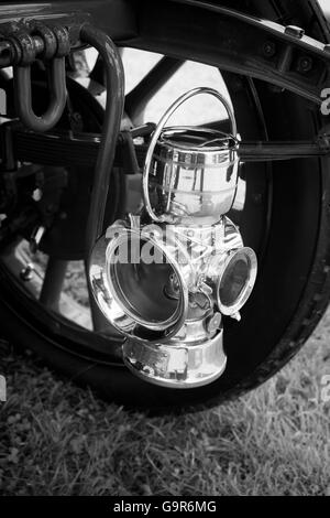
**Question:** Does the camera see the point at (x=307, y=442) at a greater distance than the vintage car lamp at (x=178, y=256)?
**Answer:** Yes.

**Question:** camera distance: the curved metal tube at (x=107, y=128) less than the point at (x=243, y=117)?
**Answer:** Yes.

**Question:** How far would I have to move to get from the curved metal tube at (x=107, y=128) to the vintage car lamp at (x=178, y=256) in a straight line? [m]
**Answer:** About 0.140m.

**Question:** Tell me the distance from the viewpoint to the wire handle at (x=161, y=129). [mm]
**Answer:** About 1003mm.

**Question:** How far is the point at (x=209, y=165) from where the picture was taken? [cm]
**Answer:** About 100.0cm.

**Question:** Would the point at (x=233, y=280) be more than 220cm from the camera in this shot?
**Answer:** No.

